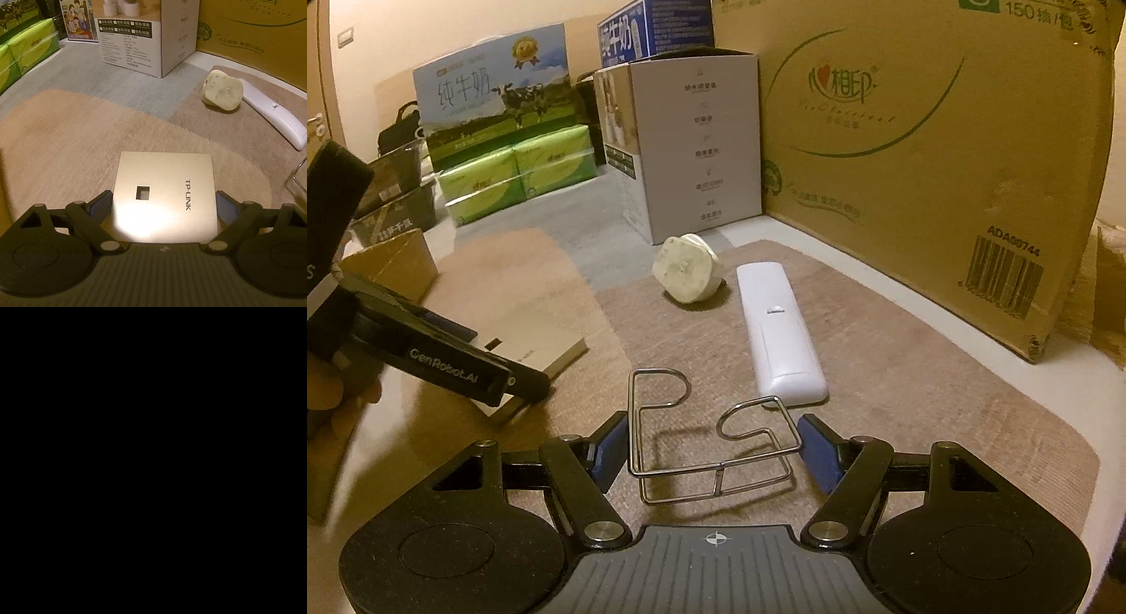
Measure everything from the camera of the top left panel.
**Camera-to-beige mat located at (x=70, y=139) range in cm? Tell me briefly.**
Maybe 20.6 centimeters.

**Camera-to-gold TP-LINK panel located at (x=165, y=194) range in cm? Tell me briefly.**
Maybe 14.4 centimeters.

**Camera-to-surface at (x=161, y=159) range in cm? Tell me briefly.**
Maybe 16.3 centimeters.

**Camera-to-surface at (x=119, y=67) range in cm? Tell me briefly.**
Maybe 29.2 centimeters.

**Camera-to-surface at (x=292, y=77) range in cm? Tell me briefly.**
Maybe 24.8 centimeters.

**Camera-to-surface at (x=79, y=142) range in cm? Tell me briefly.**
Maybe 20.3 centimeters.

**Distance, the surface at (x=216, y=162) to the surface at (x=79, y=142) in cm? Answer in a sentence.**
It comes to 15.5 centimeters.

